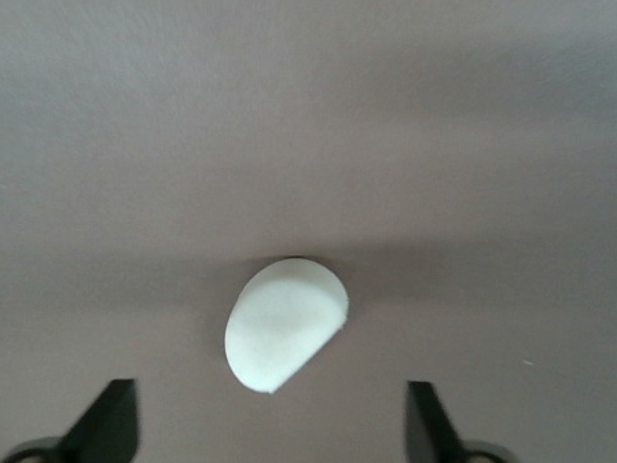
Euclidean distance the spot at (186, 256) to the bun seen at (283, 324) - 0.064 metres
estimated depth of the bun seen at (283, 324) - 0.246 metres
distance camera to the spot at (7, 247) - 0.274 metres
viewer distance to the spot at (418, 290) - 0.271 metres
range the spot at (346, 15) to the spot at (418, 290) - 0.137 metres
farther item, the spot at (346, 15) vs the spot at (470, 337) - The spot at (470, 337)
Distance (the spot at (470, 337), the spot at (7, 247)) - 0.245 metres
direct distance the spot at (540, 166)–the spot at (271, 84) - 0.132 metres
